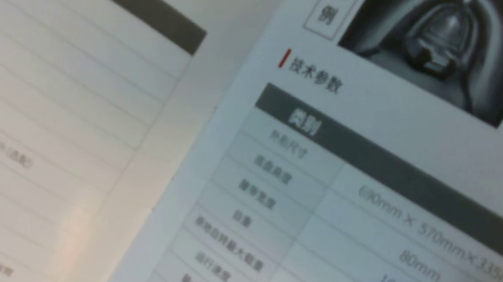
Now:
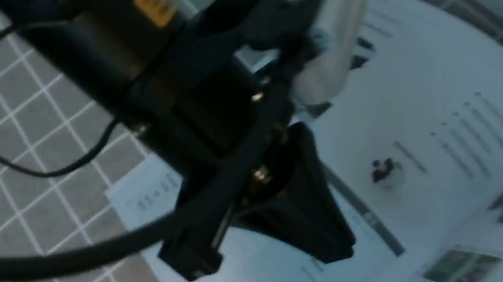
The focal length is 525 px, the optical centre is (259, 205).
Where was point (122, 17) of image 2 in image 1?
moved
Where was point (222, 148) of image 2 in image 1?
moved
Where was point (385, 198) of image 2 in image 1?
out of view
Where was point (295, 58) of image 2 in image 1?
moved
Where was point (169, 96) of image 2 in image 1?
moved
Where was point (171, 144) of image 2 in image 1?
moved
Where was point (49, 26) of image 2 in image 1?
moved
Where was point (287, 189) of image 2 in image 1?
out of view
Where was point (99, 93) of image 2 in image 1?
moved
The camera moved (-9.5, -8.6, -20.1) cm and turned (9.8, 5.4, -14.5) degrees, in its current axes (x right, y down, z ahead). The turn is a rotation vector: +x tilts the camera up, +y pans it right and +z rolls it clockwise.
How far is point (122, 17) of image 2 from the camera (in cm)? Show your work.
Match in image 1: it moved, so can't triangulate
Estimated depth ≈ 18.5 cm
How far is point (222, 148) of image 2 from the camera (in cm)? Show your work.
Match in image 1: it moved, so can't triangulate
Estimated depth ≈ 20.8 cm
